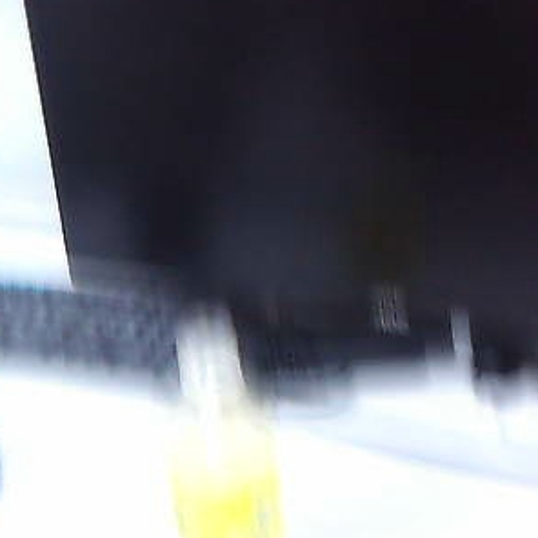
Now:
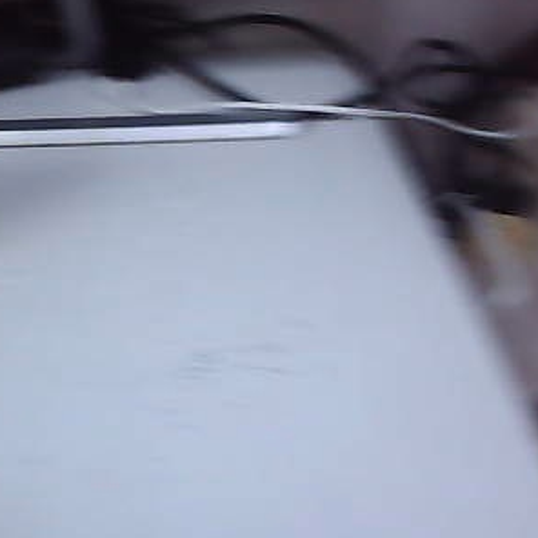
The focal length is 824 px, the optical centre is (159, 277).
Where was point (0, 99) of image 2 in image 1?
[398, 389]
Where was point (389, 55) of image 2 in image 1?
out of view
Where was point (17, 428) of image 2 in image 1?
out of view
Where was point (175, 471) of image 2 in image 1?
out of view
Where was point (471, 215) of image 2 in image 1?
out of view
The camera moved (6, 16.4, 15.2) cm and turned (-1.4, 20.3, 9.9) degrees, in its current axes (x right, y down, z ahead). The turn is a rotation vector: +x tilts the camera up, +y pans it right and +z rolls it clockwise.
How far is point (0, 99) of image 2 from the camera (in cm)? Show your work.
Same point in image 1: (398, 389)
Lens distortion: small
Corrected for the turn = (398, 389) rotated by (1.4, -20.3, -9.9) degrees = (114, 348)
Disparity in y = 348 − 99 = 249 px
Pixels from centre = 348 − 277 = 71 px
Depth = (focal length × move down − pixels from centre × move ahead) ÷ disparity = (824 × 16.4 − 71 × 15.2) ÷ 249 = (13513.6 − 1079.2) ÷ 249 = 12434.4 ÷ 249 = 49.9 cm
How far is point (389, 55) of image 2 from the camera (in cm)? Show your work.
Same point in image 1: out of view, so can't triangulate
Depth by eye ≈ 53.7 cm
